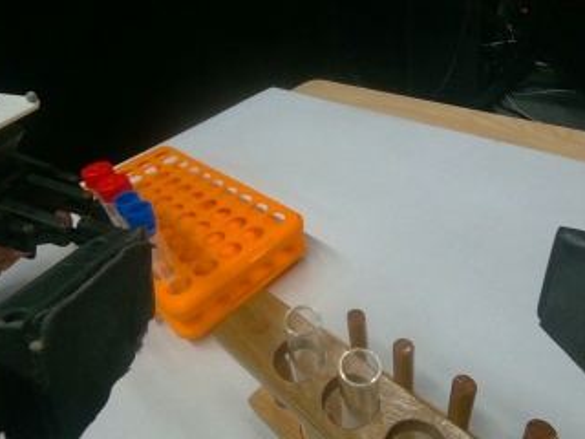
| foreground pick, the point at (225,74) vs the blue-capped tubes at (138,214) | blue-capped tubes at (138,214) |
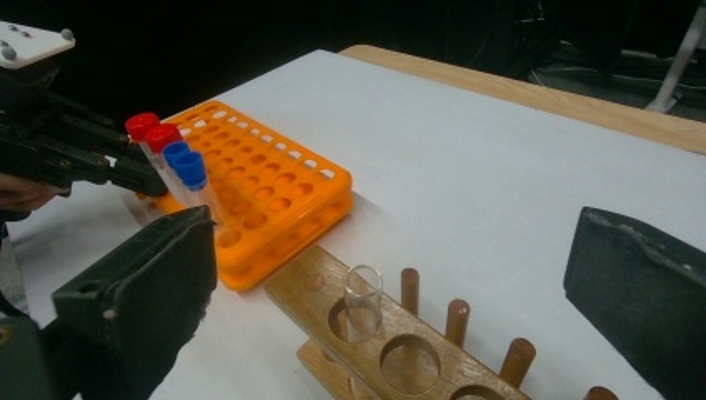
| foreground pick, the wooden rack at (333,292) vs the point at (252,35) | wooden rack at (333,292) |
